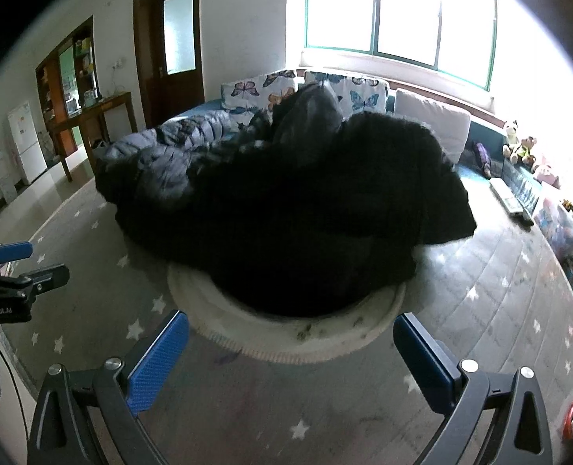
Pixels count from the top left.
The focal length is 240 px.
Operator: Point (410, 164) and point (406, 106): which is further from the camera?
A: point (410, 164)
B: point (406, 106)
Robot: B: point (406, 106)
Operator: Distance of point (117, 262) from the lens?
A: 41.9 centimeters
B: 67.0 centimeters
C: 107.0 centimeters
D: 26.2 centimeters
Robot: D: 26.2 centimeters
Operator: I want to know how far point (117, 262) is from point (253, 447).
A: 13.1 centimeters
B: 26.8 centimeters
C: 54.6 centimeters
Robot: B: 26.8 centimeters
Operator: Depth estimate for point (256, 360), please.
A: 31.4 centimeters
B: 11.1 centimeters
C: 18.7 centimeters
Robot: C: 18.7 centimeters
Operator: Tell me how far into the scene point (243, 318) sits, measured from the camera.
A: 21.9 centimeters
B: 14.9 centimeters
Robot: A: 21.9 centimeters
Operator: Depth estimate for point (253, 447), please.
A: 27.2 centimeters
B: 12.6 centimeters
Robot: B: 12.6 centimeters
Operator: Checking: how far is point (406, 106) from point (256, 360)?
A: 230.5 centimeters
B: 161.2 centimeters
Robot: B: 161.2 centimeters
Operator: Length of the straight line joining point (320, 226) and point (243, 318)?
A: 11.2 centimeters
B: 5.1 centimeters
C: 24.7 centimeters
D: 54.2 centimeters
Robot: A: 11.2 centimeters
